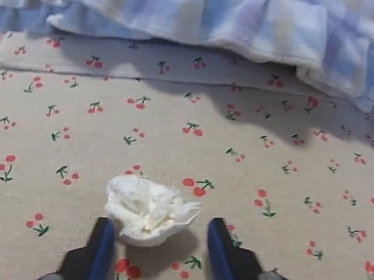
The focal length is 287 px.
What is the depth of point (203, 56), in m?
0.226
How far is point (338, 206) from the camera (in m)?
0.165
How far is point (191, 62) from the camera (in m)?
0.225
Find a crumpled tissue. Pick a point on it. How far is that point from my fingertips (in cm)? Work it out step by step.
Where the fingertips would meet: pixel (160, 230), depth: about 13.1 cm
Crumpled tissue: pixel (150, 209), depth: about 12.5 cm
Forward = object depth - fingertip depth = 12.5 - 13.1 = -0.6 cm
Right of the fingertips: about -0.4 cm
Down from the fingertips: about -1.1 cm
Total distance = sqrt(forward^2 + right^2 + down^2) = sqrt((-0.6)^2 + (-0.4)^2 + (-1.1)^2) = 1.3 cm
